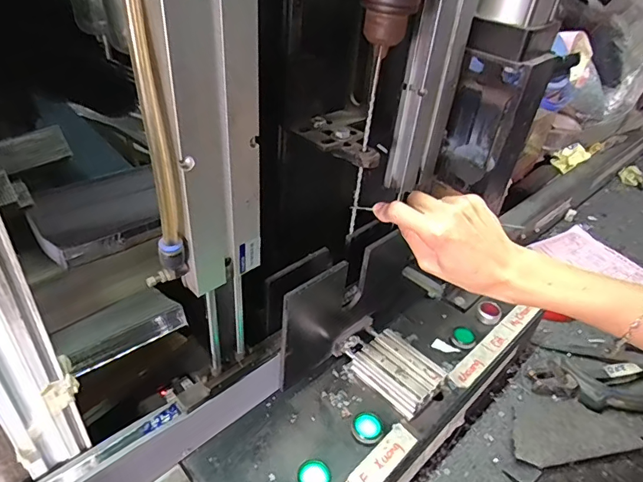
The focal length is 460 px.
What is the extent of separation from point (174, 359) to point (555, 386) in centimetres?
46.4

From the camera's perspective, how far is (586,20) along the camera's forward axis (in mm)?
938

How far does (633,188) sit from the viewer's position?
1054 mm

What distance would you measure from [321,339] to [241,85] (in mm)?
321

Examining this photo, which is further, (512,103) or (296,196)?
(296,196)

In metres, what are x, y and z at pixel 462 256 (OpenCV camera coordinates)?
(0.111, 0.012, 0.359)

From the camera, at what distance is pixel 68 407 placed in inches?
11.98

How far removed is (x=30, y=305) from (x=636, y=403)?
25.84 inches

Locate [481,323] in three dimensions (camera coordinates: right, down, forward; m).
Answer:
(0.196, 0.102, 0.559)

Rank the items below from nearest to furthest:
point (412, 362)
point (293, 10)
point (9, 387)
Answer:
1. point (9, 387)
2. point (293, 10)
3. point (412, 362)

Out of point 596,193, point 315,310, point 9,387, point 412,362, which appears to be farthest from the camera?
point 596,193

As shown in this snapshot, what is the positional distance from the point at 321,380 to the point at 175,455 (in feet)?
0.511

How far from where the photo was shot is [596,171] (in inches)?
39.69

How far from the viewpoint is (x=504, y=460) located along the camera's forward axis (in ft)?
1.643

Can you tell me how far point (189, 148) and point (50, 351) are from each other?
15.0 centimetres

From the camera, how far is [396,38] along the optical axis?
0.314 meters

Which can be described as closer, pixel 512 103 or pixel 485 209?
pixel 485 209

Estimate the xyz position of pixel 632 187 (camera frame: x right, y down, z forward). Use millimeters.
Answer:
(719, -123, 1053)

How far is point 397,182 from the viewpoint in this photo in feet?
1.448

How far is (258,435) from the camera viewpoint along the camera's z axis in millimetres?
419

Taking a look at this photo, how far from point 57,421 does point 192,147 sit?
209 mm

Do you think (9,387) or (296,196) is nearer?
(9,387)

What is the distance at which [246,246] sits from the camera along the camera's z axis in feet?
1.049
